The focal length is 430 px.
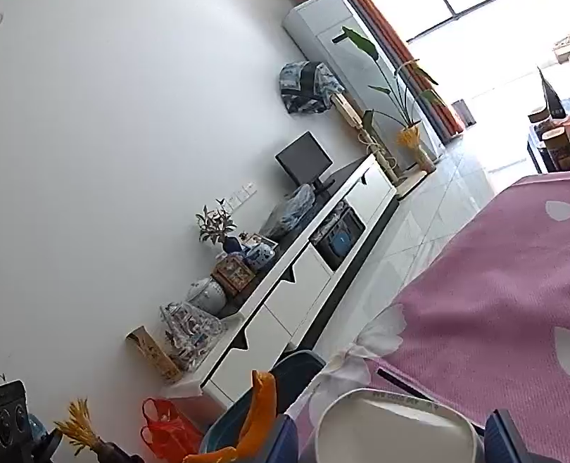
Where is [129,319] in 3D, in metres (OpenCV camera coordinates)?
(-0.723, 0.362, 1.866)

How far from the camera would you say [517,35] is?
3874mm

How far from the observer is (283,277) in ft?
6.743

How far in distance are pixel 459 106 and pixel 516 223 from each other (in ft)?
12.241

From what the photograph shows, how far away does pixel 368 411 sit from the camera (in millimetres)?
108

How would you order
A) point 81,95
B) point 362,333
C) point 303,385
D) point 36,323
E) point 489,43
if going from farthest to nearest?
point 489,43
point 81,95
point 36,323
point 303,385
point 362,333

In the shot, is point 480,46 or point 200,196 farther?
point 480,46

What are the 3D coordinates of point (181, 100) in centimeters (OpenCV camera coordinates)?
(-65.2, -79.7, 249.8)

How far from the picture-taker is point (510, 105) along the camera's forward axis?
3427 mm

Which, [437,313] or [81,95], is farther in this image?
[81,95]

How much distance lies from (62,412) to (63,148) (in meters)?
1.202

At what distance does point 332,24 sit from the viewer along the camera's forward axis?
3194 millimetres

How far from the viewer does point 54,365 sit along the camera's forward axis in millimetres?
1574

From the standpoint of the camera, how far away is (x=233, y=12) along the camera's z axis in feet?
10.127

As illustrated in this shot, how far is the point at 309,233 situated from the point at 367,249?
0.484 metres

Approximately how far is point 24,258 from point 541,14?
4900 millimetres

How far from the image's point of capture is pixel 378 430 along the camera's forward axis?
0.104 m

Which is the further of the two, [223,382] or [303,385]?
[223,382]

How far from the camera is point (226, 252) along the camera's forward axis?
2249 mm

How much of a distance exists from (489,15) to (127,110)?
3875 mm

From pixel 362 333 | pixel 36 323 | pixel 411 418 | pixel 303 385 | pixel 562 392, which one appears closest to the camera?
pixel 411 418

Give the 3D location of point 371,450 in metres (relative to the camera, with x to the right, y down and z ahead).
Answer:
(0.021, 0.057, 0.101)

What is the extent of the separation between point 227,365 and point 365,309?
2.339 feet
